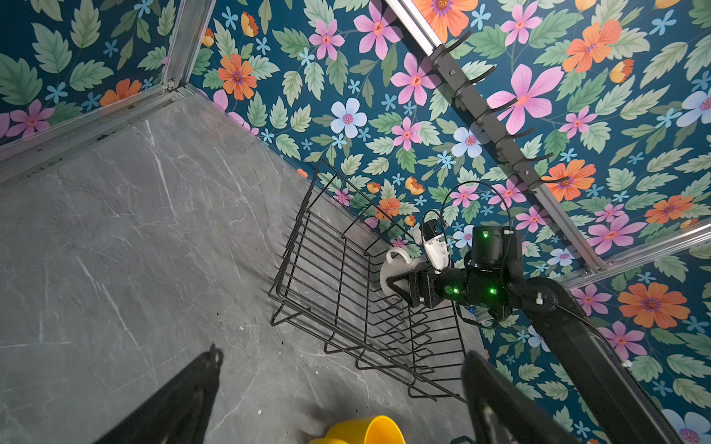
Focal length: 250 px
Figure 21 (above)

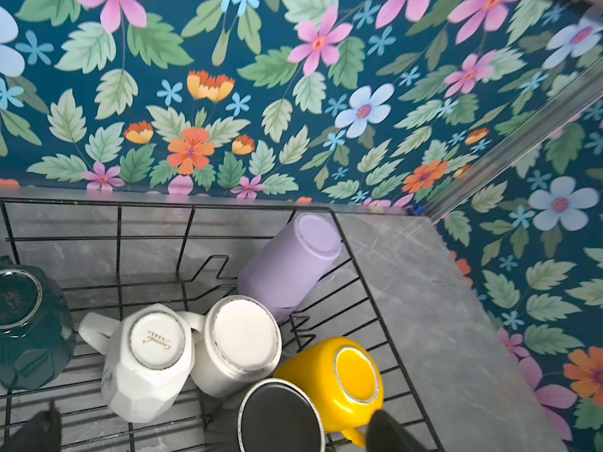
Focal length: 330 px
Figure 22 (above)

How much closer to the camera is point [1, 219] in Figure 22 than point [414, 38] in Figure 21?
0.131 m.
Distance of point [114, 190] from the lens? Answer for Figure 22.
Approximately 0.467 m.
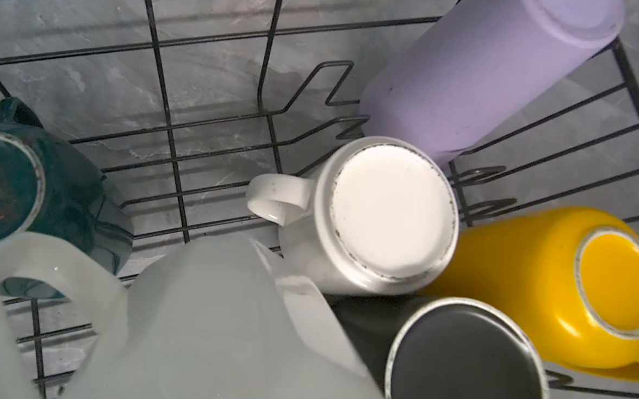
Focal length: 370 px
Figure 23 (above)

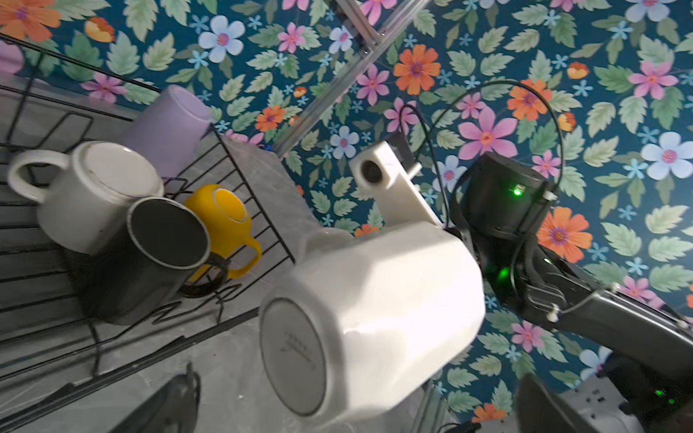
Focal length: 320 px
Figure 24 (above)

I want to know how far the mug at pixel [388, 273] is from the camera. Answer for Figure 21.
Approximately 0.508 m.
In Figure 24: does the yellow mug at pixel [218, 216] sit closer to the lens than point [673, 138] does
Yes.
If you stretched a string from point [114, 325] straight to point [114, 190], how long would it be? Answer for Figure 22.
Approximately 0.270 m.
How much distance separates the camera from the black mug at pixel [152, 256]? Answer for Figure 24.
Approximately 0.285 m.
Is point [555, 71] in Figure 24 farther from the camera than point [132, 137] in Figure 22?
Yes.
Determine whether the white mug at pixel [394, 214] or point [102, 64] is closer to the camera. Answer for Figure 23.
The white mug at pixel [394, 214].
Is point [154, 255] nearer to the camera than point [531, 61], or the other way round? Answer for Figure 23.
Point [531, 61].
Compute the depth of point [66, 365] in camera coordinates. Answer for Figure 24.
Approximately 0.301 m.
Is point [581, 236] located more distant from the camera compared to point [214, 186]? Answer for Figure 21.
Yes.
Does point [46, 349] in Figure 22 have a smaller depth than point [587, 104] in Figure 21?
Yes.
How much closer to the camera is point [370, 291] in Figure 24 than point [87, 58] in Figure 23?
0.133 m.
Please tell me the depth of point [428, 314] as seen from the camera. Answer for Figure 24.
Approximately 0.152 m.
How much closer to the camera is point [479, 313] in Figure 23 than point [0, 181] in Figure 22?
0.181 m.
